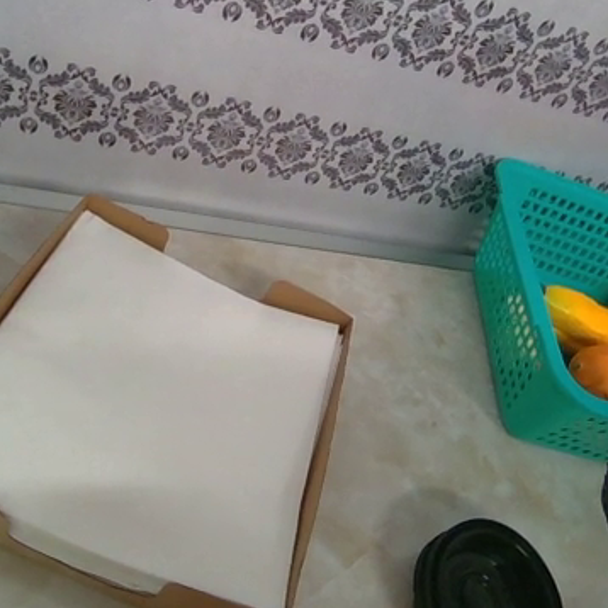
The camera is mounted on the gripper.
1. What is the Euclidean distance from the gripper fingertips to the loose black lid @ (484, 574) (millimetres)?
389 mm
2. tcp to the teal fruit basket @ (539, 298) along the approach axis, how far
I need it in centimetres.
34.4 cm
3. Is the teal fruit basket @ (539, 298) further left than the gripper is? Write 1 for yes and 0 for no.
0
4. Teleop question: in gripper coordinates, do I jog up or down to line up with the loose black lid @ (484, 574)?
down
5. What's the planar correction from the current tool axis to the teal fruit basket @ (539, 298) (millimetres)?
right: 190 mm / down: 195 mm
